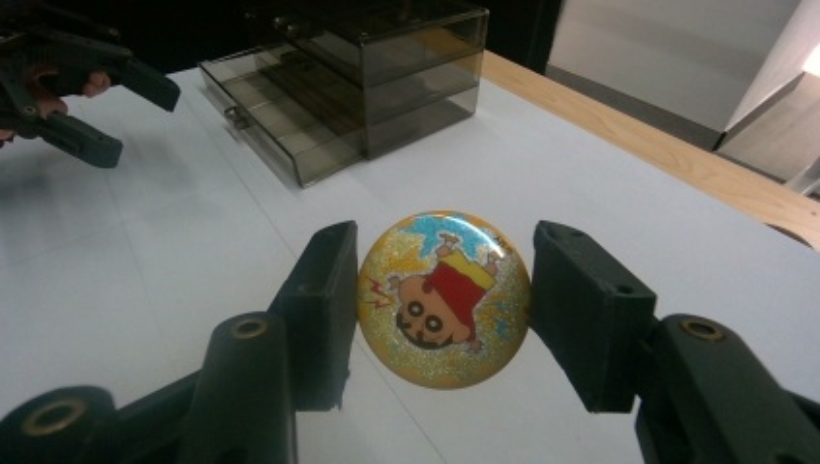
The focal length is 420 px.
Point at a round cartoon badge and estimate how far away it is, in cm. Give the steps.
Location: (441, 275)
Opposite edges: (443, 211), (443, 387)
Size in the image = 387 - 211 = 176 px
Physical size ≈ 3.6 cm
Distance = focal length · physical size / size in the image = 420 · 3.6 / 176 = 8.6 cm
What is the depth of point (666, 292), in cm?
26.9
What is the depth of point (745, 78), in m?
1.285
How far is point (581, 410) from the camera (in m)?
0.216
